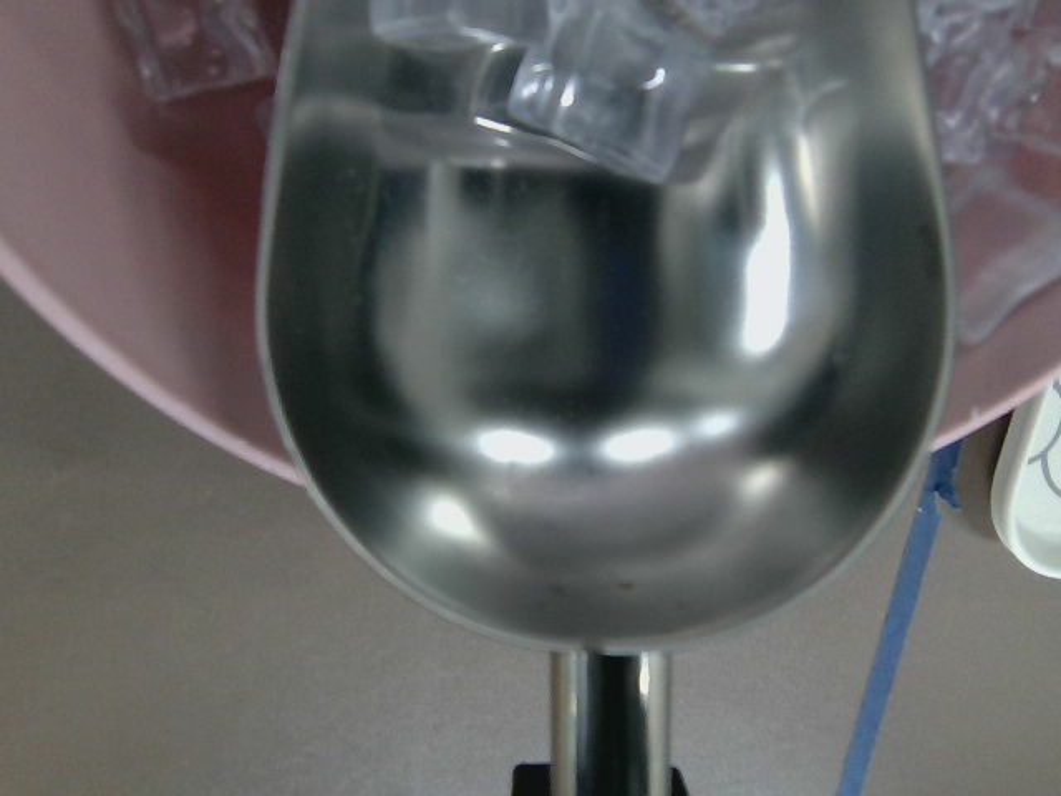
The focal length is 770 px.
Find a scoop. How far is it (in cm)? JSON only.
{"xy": [602, 407], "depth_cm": 13.4}
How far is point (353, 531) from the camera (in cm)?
11.4
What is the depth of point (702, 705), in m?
0.26
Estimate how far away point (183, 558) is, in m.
0.21
